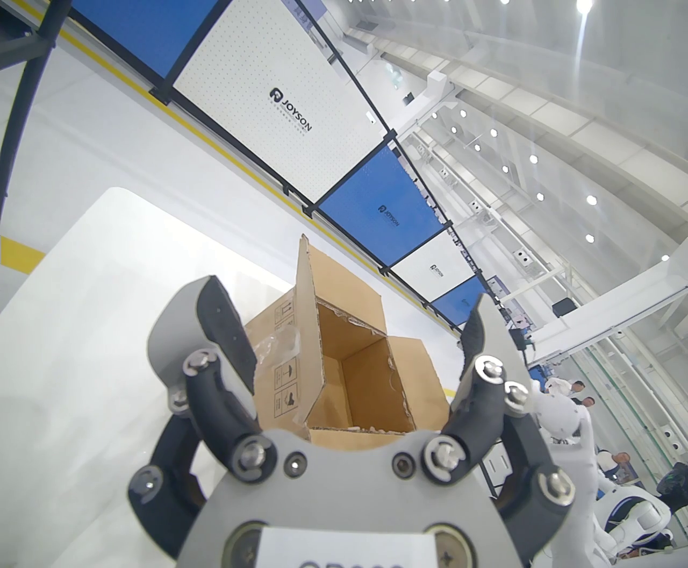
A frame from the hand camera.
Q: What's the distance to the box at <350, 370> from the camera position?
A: The camera is 0.665 m from the box at <350, 370>.
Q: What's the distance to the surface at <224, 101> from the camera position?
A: The camera is 1.867 m from the surface at <224, 101>.
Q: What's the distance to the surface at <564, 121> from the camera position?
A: The camera is 4.319 m from the surface at <564, 121>.
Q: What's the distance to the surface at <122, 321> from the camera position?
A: The camera is 0.354 m from the surface at <122, 321>.
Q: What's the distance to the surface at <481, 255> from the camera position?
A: The camera is 6.049 m from the surface at <481, 255>.
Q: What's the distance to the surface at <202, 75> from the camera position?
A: The camera is 1.723 m from the surface at <202, 75>.
